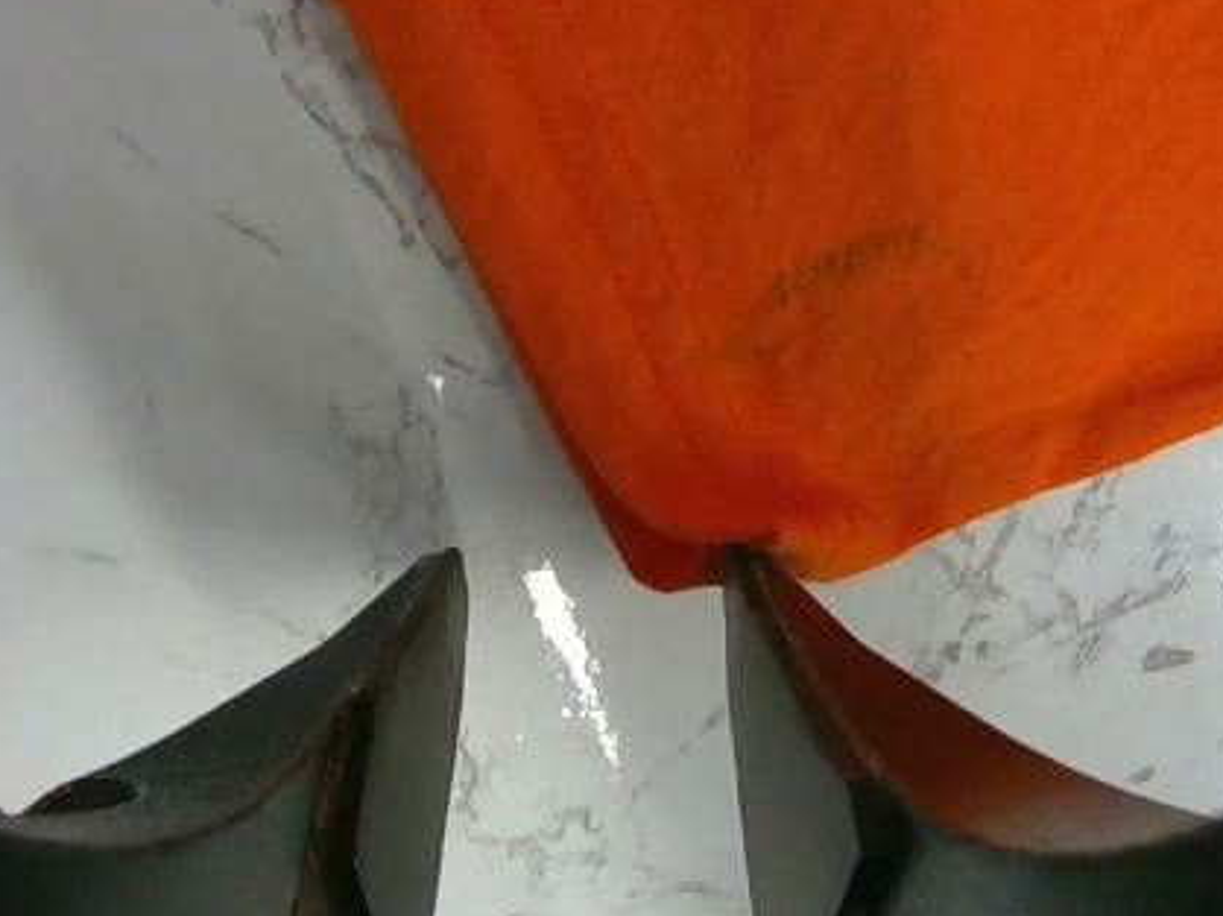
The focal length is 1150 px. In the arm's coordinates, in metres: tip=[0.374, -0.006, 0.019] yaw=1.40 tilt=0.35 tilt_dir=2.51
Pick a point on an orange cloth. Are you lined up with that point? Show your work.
Orange cloth: at (926, 121)
Going straight down, the gripper lands at: (578, 532)
Gap right in the image ≈ 0.040 m
Gap up in the image ≈ 0.057 m
Image right, in the arm's axes = (cos(yaw), sin(yaw)) = (cos(1.40), sin(1.40)) = (0.170, 0.985)
Image up, in the arm's axes = (-sin(yaw), cos(yaw)) = (-0.985, 0.170)
Move = gap right * image right + gap up * image up = 0.040 * (0.170, 0.985) + 0.057 * (-0.985, 0.170) = (-0.049, 0.049) m
Goal = tip + move = (0.374, -0.006) + (-0.049, 0.049) = (0.325, 0.043) m
Length of the move = sqrt((-0.049)^2 + 0.049^2) = 0.069 m
Lined up (within 0.02 m)? 0.069 >= 0.02, so no
